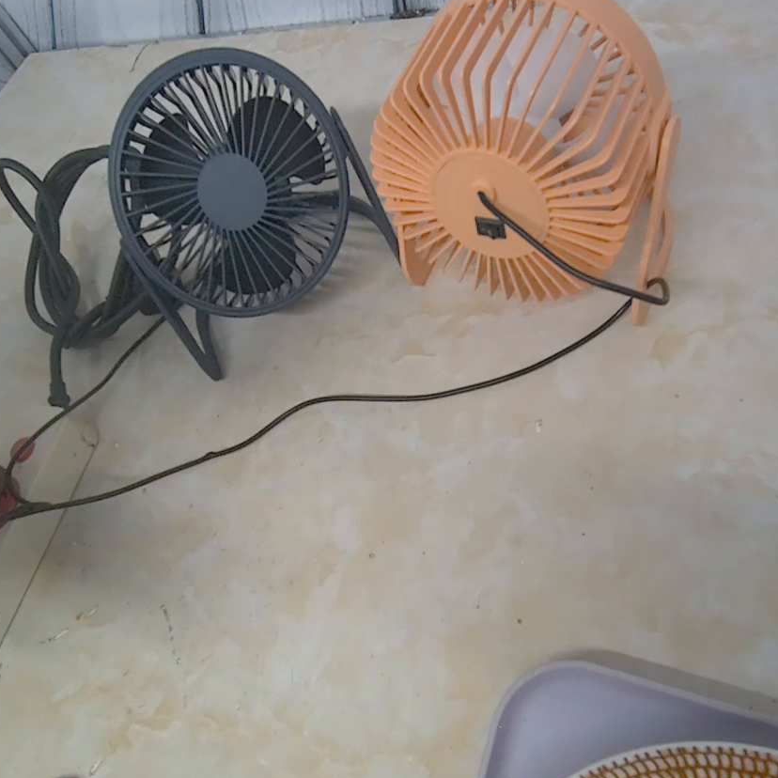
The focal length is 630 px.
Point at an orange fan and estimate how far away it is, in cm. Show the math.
Position in the image: (529, 102)
Opposite edges: (375, 127), (674, 140)
Size in pixels = √((674 - 375)² + (140 - 127)²) = 299 px
Actual size ≈ 14.4 cm
Depth = focal length × actual size / size in pixels = 630 × 14.4 / 299 = 30.3 cm
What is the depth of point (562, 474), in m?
0.307
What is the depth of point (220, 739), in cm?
30.3
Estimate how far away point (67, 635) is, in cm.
35.6
